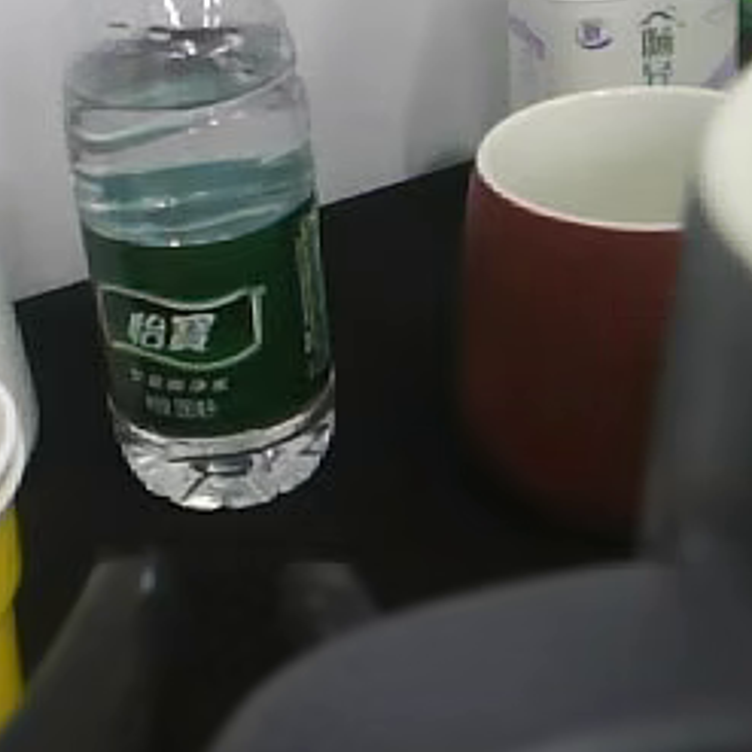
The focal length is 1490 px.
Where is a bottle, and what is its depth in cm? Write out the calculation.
Location: (184, 92)
Endpoints: (72, 161), (309, 138)
Span in the image = sqrt((309 - 72)^2 + (161 - 138)^2) = 238 px
True span ≈ 5.5 cm
Depth = focal length * true span / span in the image = 1490 * 5.5 / 238 = 34.4 cm
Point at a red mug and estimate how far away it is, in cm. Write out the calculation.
Location: (619, 150)
Endpoints: (525, 494), (606, 91)
Span in the image = sqrt((606 - 525)^2 + (494 - 91)^2) = 411 px
True span ≈ 10.3 cm
Depth = focal length * true span / span in the image = 1490 * 10.3 / 411 = 37.3 cm
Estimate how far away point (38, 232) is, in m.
0.478
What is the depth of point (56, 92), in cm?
46.3
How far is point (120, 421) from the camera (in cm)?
38.1
